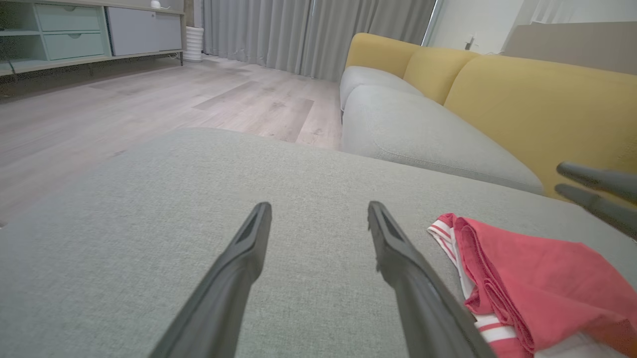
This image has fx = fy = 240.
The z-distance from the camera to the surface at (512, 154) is 90 cm.
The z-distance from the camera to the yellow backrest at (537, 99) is 84 cm.
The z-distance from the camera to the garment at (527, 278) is 22 cm.
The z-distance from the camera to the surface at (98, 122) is 118 cm.
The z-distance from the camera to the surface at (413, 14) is 309 cm.
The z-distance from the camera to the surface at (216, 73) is 260 cm.
